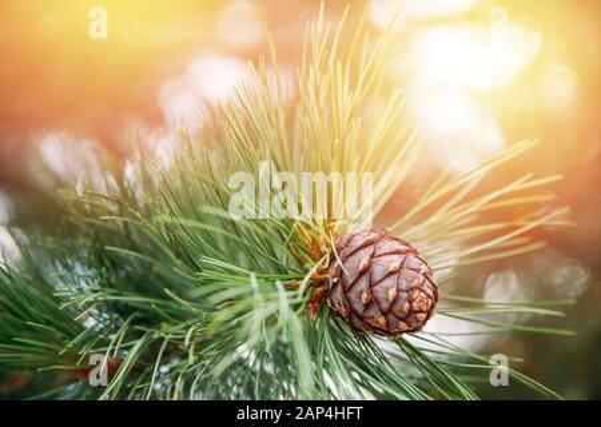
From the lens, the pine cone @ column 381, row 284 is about 54 cm away.
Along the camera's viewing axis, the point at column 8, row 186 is 76 cm out.
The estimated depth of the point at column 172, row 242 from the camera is 58 cm.
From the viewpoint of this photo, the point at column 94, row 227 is 66 cm away.
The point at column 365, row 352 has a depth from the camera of 58 cm.
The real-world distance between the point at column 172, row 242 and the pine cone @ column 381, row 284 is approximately 12 cm.
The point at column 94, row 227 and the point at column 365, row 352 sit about 19 cm from each other.
